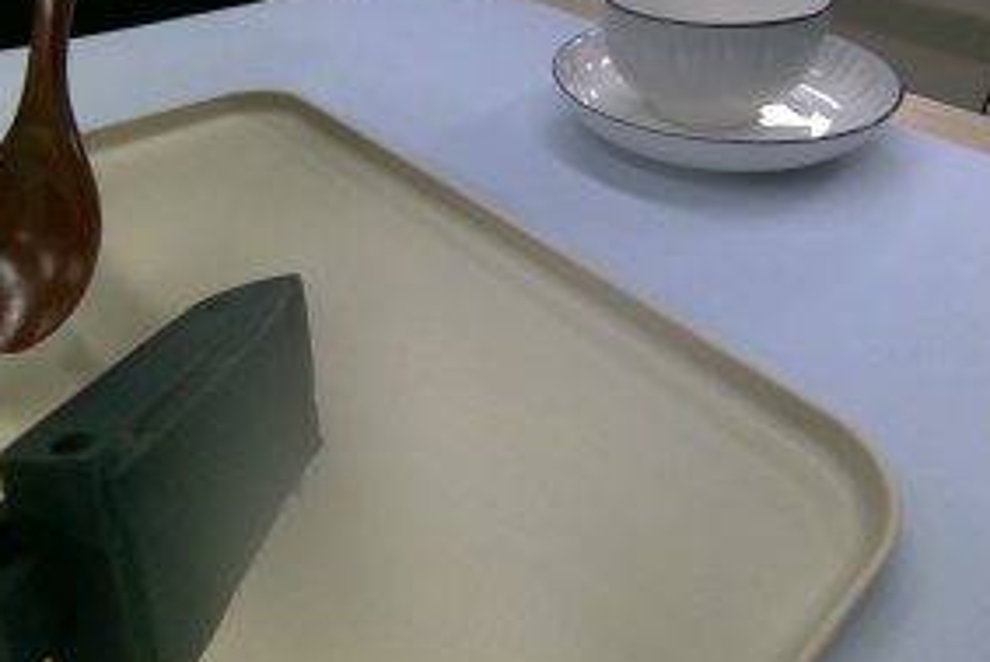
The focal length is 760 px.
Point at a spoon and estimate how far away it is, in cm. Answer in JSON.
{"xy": [36, 243], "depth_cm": 20.8}
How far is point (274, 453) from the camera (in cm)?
7.7
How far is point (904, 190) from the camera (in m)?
0.360
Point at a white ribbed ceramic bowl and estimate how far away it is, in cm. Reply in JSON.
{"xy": [694, 54], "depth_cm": 33.9}
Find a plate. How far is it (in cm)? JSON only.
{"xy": [837, 106], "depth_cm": 39.4}
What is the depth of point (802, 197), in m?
0.353
